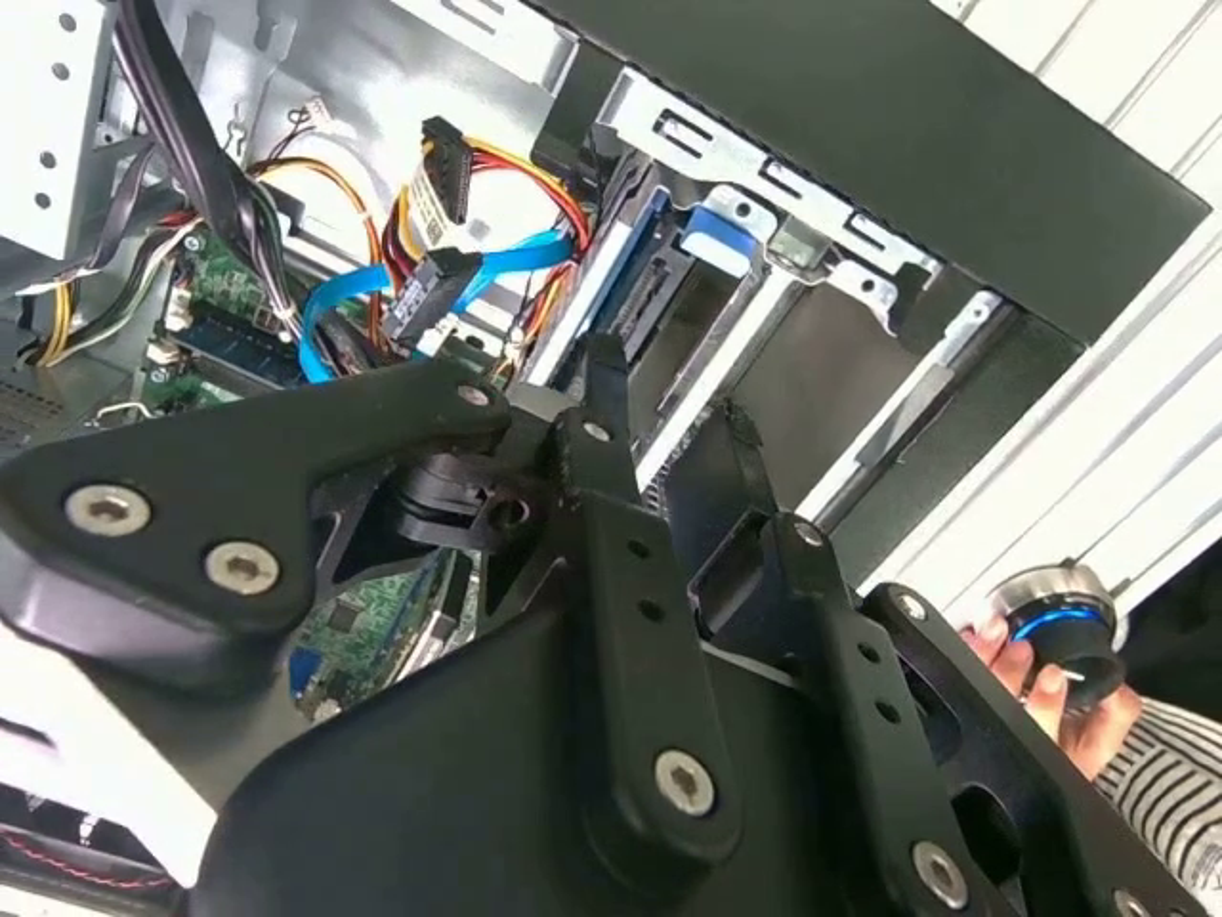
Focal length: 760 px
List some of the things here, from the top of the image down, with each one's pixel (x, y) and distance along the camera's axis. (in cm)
1. black power connector cable: [212, 182]; 20.9 cm
2. green circuit board: [218, 277]; 33.2 cm
3. green circuit board: [165, 392]; 36.0 cm
4. green circuit board: [361, 637]; 44.5 cm

